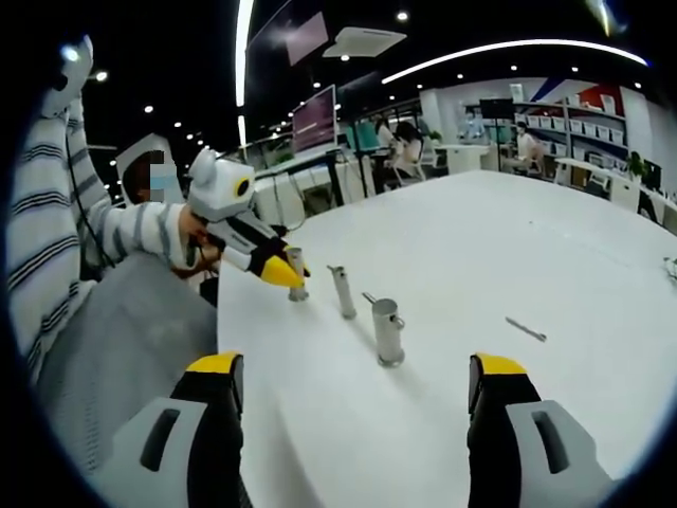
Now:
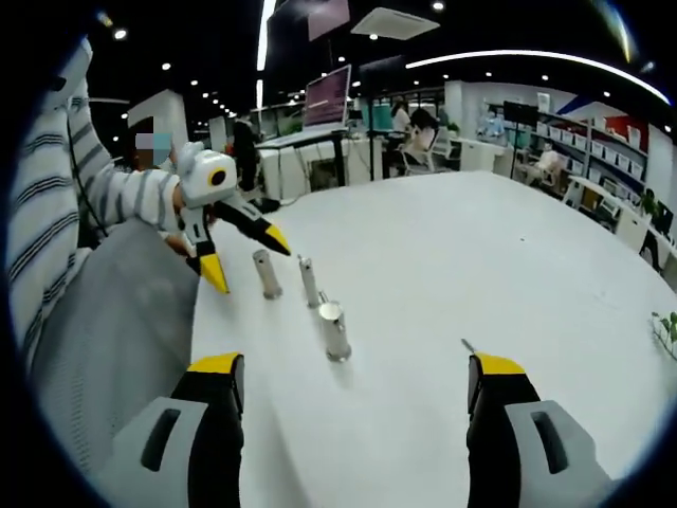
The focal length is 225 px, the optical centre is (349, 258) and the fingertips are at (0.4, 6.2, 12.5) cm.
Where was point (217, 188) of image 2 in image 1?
[240, 200]
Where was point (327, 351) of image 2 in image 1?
[378, 357]
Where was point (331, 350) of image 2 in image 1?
[384, 355]
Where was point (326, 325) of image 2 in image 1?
[380, 326]
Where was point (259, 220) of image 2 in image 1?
[275, 238]
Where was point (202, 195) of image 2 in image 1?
[226, 206]
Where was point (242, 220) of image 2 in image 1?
[258, 238]
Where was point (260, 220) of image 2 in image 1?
[276, 238]
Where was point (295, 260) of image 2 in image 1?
[323, 273]
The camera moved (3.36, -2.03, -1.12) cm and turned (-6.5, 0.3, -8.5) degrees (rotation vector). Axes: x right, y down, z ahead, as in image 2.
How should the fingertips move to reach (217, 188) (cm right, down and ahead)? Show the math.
In image 1: (240, 200)
Lens distortion: too large to triangulate
Estimated depth ~ 24.1 cm
Right of the camera ~ -16.8 cm
Down from the camera ~ -8.9 cm
From the fingertips = (right, down, depth) - fingertips = (-16.8, -8.9, 24.1) - (0.4, 6.2, 12.5) = (-17.2, -15.1, 11.6) cm
Is that point where the fingertips would close? no
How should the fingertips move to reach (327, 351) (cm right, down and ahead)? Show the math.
In image 1: (378, 357)
Lens distortion: too large to triangulate
Estimated depth ~ 20.9 cm
Right of the camera ~ -2.2 cm
Down from the camera ~ 9.2 cm
From the fingertips = (right, down, depth) - fingertips = (-2.2, 9.2, 20.9) - (0.4, 6.2, 12.5) = (-2.6, 3.0, 8.4) cm
Is that point where the fingertips would close? no
